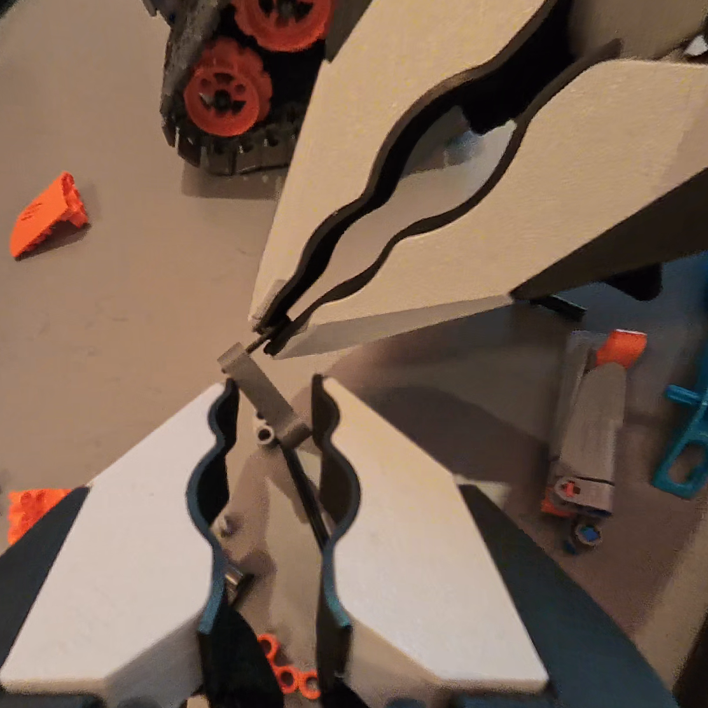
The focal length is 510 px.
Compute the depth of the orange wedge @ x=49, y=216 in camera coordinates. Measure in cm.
The depth is 21.8 cm.
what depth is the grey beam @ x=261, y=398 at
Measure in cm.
13.5 cm or so.
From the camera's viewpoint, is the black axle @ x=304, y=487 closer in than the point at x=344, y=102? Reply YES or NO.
NO.
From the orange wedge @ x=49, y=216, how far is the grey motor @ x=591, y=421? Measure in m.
Roughly 0.225 m.
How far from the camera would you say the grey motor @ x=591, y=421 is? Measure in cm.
I'd say 16.1 cm.
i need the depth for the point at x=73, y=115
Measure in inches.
About 10.4 in from the camera.
